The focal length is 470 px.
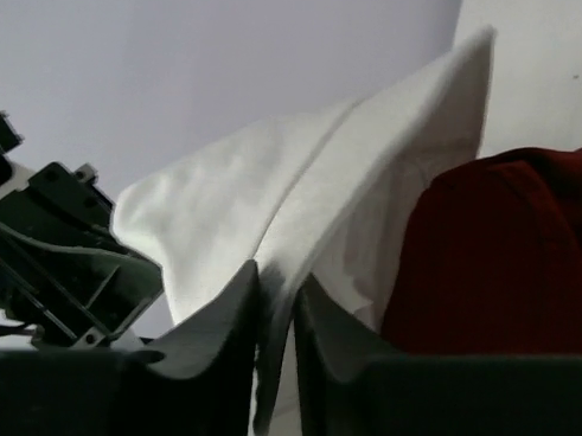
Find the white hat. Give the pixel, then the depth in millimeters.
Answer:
(288, 174), 158 millimeters

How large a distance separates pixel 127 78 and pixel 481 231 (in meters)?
0.767

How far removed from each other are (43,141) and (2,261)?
0.635 meters

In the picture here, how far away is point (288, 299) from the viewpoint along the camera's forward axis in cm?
12.0

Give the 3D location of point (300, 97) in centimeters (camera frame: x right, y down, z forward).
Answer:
(1.8, -22.4, 86.2)

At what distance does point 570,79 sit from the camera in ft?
1.707

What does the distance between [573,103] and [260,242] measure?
50.1 centimetres

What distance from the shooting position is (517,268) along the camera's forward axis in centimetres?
17.7

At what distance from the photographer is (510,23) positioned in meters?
0.667

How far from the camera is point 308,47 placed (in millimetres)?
856

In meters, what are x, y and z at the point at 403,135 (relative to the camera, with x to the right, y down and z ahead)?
(0.035, -0.025, 0.144)

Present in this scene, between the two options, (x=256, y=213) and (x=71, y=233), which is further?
(x=71, y=233)

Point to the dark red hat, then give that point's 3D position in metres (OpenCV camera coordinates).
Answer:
(537,245), at (0.093, 0.010, 0.175)

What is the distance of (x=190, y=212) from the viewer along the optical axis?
0.179 meters

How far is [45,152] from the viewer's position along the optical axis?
80.6 cm

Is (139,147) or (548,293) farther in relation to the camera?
(139,147)

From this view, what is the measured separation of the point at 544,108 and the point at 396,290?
18.70 inches

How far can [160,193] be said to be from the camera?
19.6 centimetres

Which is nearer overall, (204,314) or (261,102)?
(204,314)
